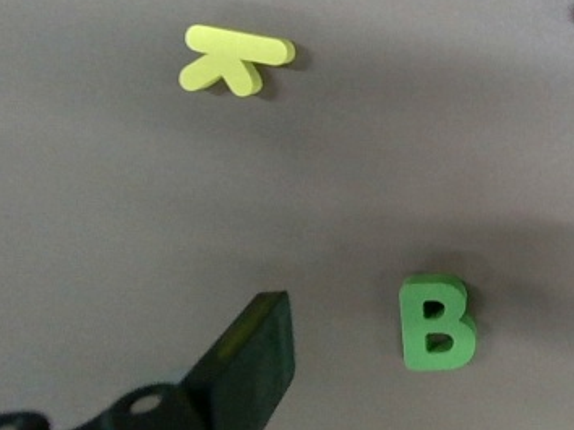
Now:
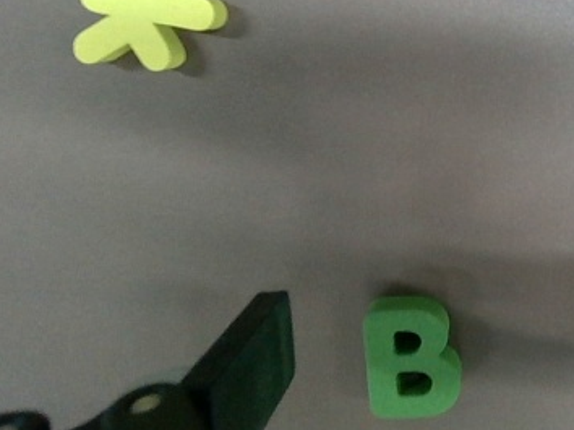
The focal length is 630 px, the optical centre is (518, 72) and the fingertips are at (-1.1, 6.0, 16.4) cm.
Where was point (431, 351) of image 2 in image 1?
[453, 316]
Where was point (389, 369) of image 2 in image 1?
[420, 330]
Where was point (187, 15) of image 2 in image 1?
[266, 53]
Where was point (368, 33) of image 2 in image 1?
[404, 66]
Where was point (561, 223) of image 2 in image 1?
[556, 215]
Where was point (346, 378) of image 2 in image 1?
[385, 337]
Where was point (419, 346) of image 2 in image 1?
[443, 313]
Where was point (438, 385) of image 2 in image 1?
[458, 344]
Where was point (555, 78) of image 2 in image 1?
[550, 101]
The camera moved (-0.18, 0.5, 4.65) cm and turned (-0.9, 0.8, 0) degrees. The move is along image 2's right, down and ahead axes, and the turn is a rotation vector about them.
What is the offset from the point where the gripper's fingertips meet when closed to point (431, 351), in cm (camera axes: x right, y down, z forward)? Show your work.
Match in image 1: (453, 316)
Lens distortion: small
Corrected for the turn = (453, 316) rotated by (0.9, -0.8, 0) degrees = (445, 305)
Disparity in y = 305 − 351 = -46 px
Pixels from centre = 305 − 72 = 233 px
Depth = (focal length × move down − pixels from centre × move ahead) / disparity = (630 × 0.5 − 233 × 4.65) / (-46) = (315 − 1083.45) / (-46) = -768.45 / (-46) = 16.7 cm
Right of the camera = (x − centre x) × depth / focal length = (431 − 518) × 16.7 / 630 = -2.3 cm
Down from the camera = (y − centre y) × depth / focal length = (351 − 72) × 16.7 / 630 = 7.4 cm
From the fingertips = (right, down, depth) − fingertips = (-2.3, 7.4, 16.7) − (-1.1, 6.0, 16.4) = (-1.2, 1.4, 0.3) cm
Is that point where the fingertips would close? maybe
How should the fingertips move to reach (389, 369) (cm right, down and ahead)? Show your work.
Match in image 1: (420, 330)
Lens distortion: small
Corrected for the turn = (420, 330) rotated by (0.9, -0.8, 0) degrees = (412, 319)
Disparity in y = 319 − 369 = -50 px
Pixels from centre = 319 − 72 = 247 px
Depth = (focal length × move down − pixels from centre × move ahead) / disparity = (630 × 0.5 − 247 × 4.65) / (-50) = (315 − 1148.55) / (-50) = -833.55 / (-50) = 16.7 cm
Right of the camera = (x − centre x) × depth / focal length = (389 − 518) × 16.7 / 630 = -3.4 cm
Down from the camera = (y − centre y) × depth / focal length = (369 − 72) × 16.7 / 630 = 7.9 cm
From the fingertips = (right, down, depth) − fingertips = (-3.4, 7.9, 16.7) − (-1.1, 6.0, 16.4) = (-2.3, 1.9, 0.3) cm
Is that point where the fingertips would close? no
